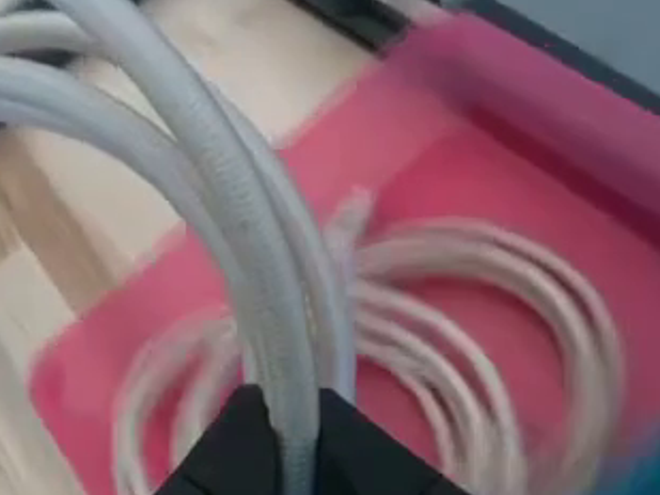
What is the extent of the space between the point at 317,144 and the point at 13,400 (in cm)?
21.5

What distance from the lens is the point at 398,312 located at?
12.57 inches

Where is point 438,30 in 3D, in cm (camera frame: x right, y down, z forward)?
(4.6, -9.5, 32.7)

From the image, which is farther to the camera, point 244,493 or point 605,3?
point 605,3

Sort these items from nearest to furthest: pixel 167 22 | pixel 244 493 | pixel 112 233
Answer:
1. pixel 244 493
2. pixel 112 233
3. pixel 167 22

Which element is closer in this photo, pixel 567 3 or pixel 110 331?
pixel 110 331

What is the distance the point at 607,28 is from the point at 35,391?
1.513 metres

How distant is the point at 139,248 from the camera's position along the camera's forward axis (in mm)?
389

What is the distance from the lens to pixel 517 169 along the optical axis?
35.6 cm

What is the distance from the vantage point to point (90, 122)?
89 mm

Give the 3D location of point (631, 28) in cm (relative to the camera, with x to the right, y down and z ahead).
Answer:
(58.7, -43.2, 152.9)

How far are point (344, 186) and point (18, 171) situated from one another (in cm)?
23.3

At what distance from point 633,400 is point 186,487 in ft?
0.869

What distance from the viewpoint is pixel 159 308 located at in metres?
0.314

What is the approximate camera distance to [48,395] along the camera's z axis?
11.21 inches

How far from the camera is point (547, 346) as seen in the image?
0.313m

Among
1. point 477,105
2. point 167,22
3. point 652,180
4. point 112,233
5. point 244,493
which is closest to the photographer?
point 244,493

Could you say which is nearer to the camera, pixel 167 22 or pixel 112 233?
pixel 112 233

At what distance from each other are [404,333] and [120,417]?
0.126 meters

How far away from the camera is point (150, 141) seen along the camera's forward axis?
0.288 ft

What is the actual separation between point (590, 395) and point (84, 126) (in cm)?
25.0

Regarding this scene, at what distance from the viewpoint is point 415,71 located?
0.331 m

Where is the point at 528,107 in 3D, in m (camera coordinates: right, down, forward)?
(0.085, -0.061, 0.328)
